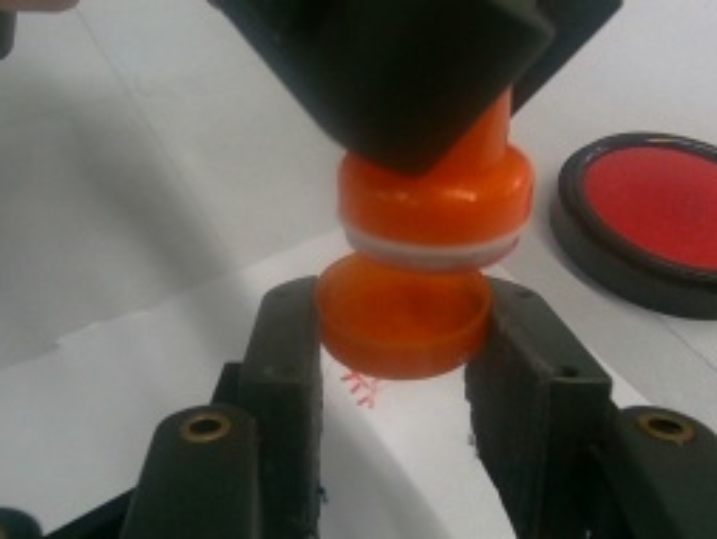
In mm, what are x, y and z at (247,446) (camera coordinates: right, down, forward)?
(-11, 18, 62)

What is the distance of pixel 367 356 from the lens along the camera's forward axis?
3.21 inches

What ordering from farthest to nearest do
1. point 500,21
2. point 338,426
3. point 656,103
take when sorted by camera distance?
point 656,103 > point 338,426 > point 500,21

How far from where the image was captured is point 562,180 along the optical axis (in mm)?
186

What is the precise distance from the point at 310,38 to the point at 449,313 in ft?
0.13

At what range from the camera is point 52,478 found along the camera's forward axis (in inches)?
4.98

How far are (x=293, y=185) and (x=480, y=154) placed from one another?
12.7 cm

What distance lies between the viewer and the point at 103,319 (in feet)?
0.51

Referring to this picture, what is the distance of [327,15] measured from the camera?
0.06m

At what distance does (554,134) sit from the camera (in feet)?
0.73

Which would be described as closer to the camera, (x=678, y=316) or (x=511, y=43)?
(x=511, y=43)

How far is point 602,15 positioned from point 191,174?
0.15 meters

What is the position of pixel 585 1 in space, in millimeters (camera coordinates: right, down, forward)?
(26, -31, 73)

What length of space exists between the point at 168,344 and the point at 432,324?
9.0 centimetres

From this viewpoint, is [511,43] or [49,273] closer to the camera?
[511,43]

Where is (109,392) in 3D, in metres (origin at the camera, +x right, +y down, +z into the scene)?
(-0.058, 0.029, 0.141)

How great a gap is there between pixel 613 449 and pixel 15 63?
0.835ft

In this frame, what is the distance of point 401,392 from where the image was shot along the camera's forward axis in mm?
146

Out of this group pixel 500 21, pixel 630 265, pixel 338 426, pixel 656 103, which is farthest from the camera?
pixel 656 103

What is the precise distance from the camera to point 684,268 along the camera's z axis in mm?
162

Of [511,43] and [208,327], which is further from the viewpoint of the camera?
[208,327]

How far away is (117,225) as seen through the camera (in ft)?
0.59

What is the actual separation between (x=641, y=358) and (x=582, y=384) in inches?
3.94
